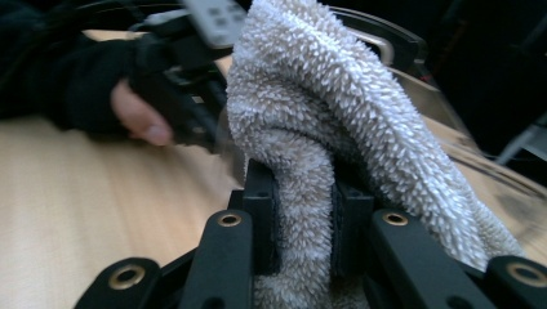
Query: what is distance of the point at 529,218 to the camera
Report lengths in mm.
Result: 351 mm.
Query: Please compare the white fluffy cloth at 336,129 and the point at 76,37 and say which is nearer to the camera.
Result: The white fluffy cloth at 336,129.
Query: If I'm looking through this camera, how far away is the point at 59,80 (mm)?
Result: 234 mm.
